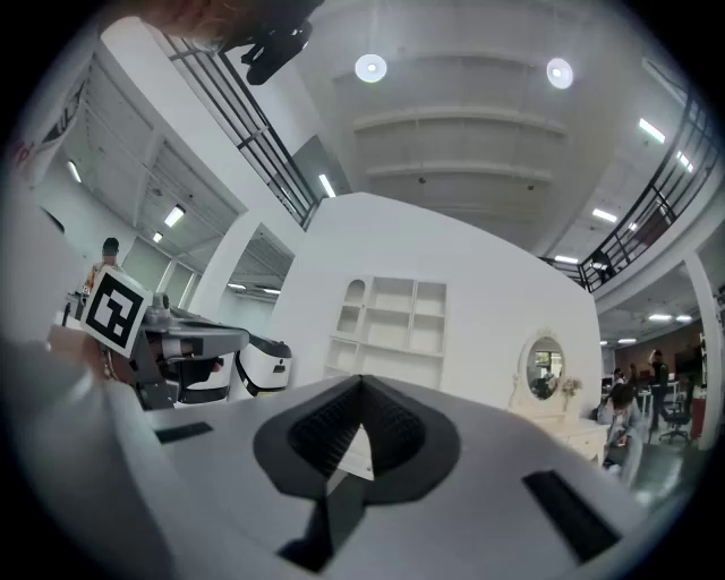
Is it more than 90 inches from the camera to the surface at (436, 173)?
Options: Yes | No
Yes
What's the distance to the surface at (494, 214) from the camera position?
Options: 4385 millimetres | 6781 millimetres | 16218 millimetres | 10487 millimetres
4385 millimetres
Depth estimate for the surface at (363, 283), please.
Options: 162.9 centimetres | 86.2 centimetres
162.9 centimetres
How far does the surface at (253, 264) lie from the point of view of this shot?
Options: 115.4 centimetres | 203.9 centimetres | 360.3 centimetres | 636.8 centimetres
360.3 centimetres
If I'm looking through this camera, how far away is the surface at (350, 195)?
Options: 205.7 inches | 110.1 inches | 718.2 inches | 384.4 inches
110.1 inches
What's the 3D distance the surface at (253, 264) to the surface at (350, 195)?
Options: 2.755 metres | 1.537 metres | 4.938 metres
2.755 metres
